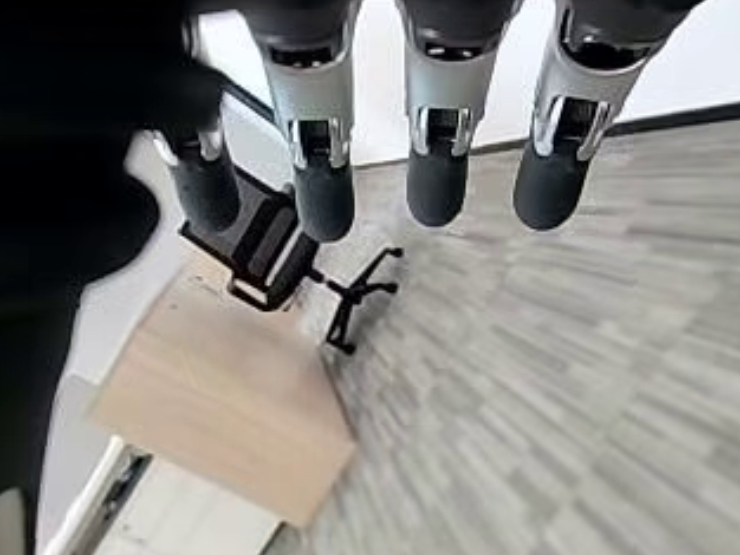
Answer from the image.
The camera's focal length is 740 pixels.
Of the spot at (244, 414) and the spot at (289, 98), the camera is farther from the spot at (244, 414).
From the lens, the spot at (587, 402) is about 129.8 centimeters away.
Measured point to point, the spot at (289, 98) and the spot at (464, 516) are 134.2 centimeters apart.
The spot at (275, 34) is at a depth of 12.8 centimeters.
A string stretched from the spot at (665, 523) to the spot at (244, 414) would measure 145.4 centimeters.
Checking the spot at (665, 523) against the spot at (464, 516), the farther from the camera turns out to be the spot at (464, 516).
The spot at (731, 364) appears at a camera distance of 109.8 centimeters.
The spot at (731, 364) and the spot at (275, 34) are 111.2 centimeters apart.
